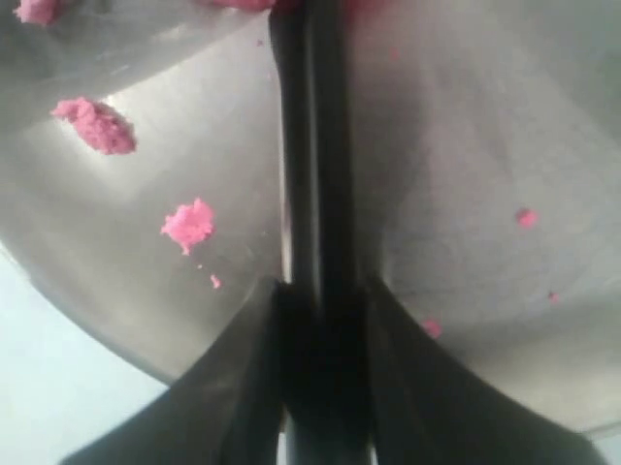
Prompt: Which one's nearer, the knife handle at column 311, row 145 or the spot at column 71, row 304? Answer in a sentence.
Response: Between the knife handle at column 311, row 145 and the spot at column 71, row 304, the one that comes first in depth is the knife handle at column 311, row 145.

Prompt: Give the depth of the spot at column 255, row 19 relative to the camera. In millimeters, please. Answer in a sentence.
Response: The z-distance from the camera to the spot at column 255, row 19 is 121 mm.

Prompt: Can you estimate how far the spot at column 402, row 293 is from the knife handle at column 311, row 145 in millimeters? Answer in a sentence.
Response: The distance from the knife handle at column 311, row 145 to the spot at column 402, row 293 is 46 mm.

